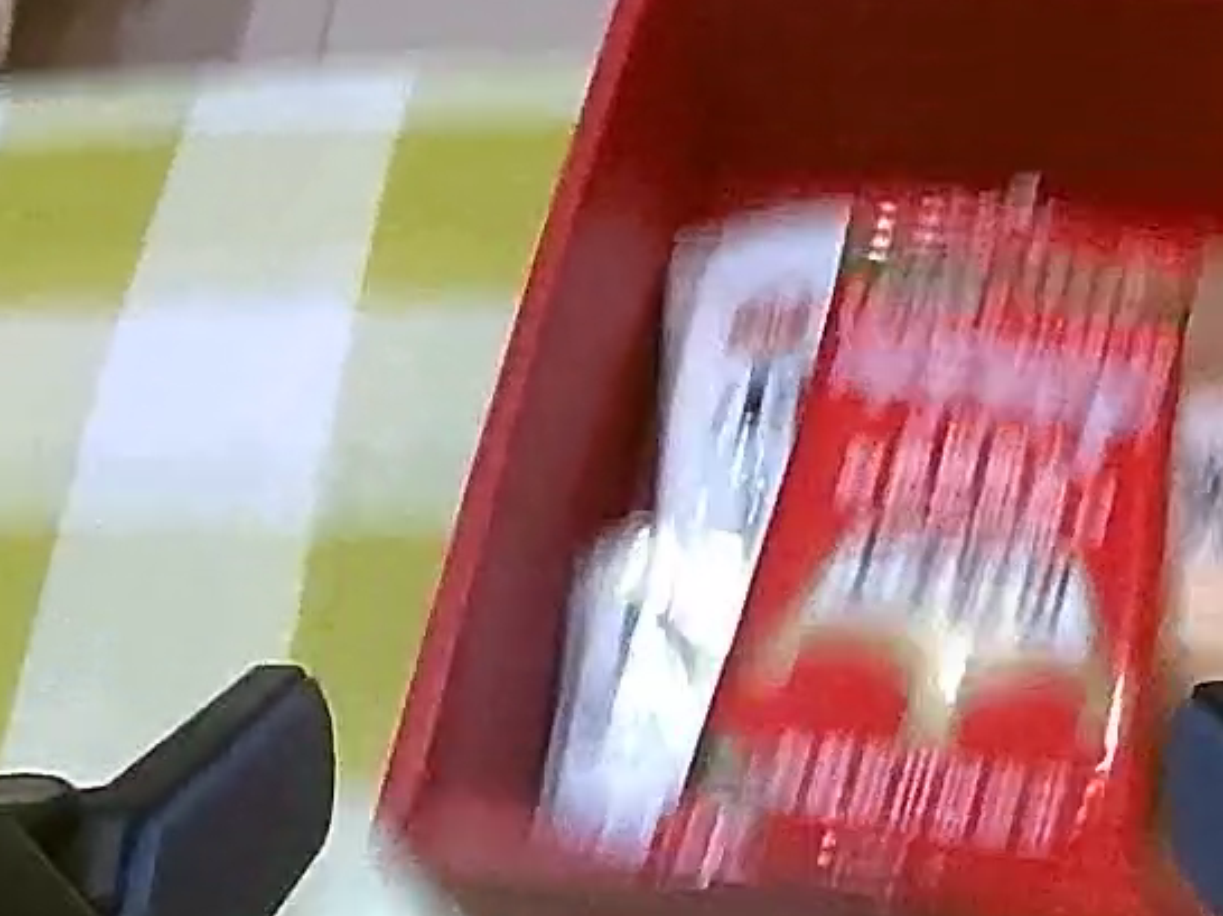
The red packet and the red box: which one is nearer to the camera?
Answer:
the red packet
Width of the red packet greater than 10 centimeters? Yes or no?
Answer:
no
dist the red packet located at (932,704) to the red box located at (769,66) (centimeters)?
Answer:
15.8 centimeters
